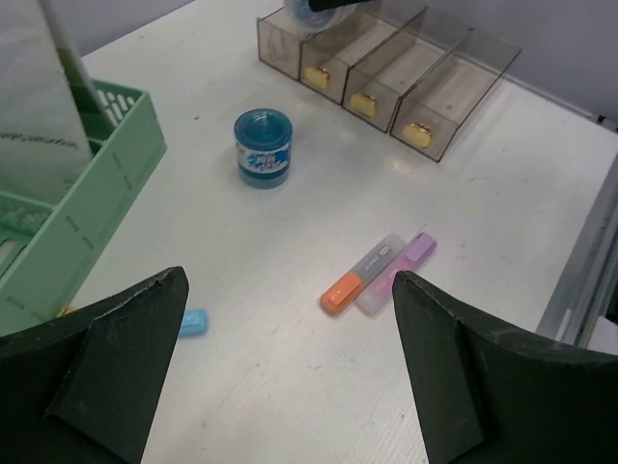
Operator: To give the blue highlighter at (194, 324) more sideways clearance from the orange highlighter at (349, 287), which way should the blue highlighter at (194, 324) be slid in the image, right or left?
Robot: left
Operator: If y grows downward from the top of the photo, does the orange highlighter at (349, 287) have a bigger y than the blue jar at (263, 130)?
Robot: yes
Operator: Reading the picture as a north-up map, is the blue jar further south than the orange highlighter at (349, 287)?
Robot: no
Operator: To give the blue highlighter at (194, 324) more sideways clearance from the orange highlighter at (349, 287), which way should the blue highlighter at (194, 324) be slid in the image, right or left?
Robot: left
